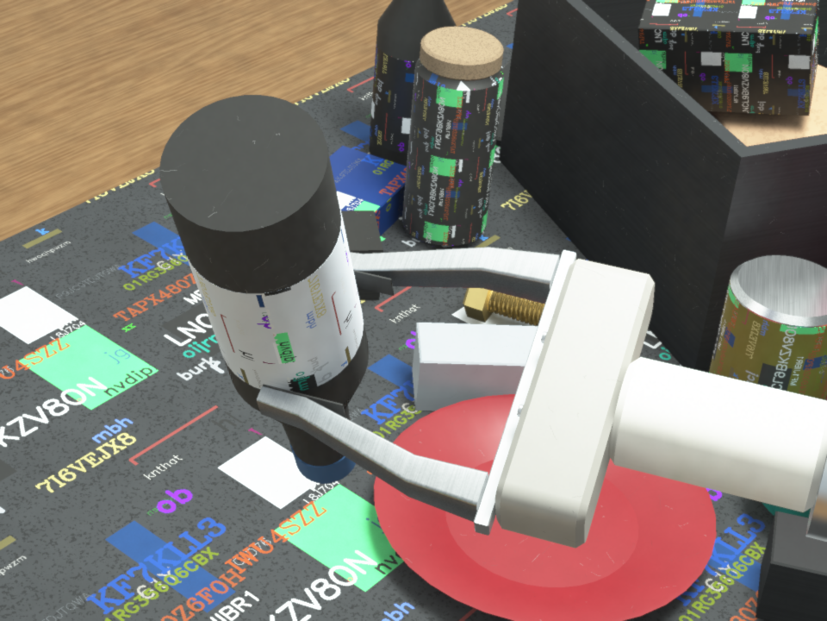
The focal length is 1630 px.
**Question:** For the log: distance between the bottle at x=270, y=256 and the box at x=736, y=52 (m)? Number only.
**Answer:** 0.666

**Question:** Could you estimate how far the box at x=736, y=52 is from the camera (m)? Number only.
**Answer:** 1.157

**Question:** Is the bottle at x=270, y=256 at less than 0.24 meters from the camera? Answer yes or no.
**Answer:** no

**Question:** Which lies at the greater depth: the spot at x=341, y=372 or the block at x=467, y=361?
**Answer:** block at x=467, y=361

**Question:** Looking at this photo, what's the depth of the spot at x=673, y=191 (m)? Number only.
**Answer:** 1.075

